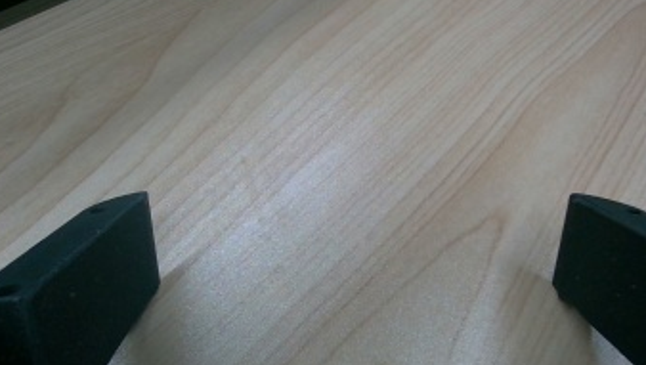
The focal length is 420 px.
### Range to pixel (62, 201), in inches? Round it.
4 inches

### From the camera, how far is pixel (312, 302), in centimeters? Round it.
9 centimeters

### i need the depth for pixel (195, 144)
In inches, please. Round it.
5 inches

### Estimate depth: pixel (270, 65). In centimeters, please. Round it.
14 centimeters

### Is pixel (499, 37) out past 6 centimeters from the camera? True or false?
true

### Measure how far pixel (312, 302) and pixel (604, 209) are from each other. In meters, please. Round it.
0.06 meters

